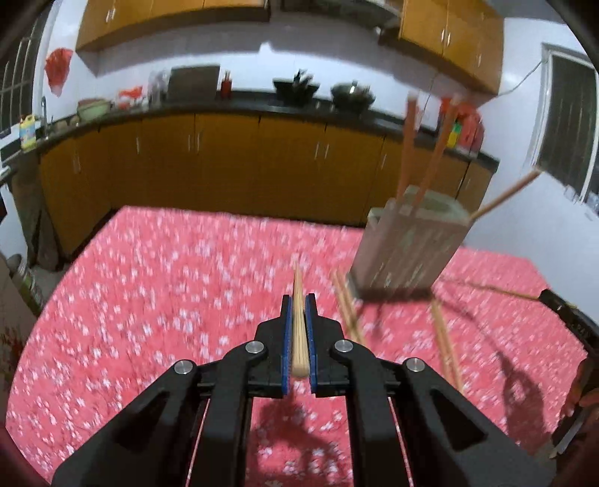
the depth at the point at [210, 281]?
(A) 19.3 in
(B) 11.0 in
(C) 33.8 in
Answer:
(B)
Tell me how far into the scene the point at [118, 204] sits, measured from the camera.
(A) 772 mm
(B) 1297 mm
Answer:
(B)
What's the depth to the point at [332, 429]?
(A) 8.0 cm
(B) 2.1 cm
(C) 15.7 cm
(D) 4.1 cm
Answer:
(C)
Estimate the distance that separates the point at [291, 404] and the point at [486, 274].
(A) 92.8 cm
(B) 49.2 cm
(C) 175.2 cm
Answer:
(B)
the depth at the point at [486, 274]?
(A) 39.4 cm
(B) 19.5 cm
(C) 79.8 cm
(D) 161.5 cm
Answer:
(A)
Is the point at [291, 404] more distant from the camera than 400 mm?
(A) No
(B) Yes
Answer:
(A)
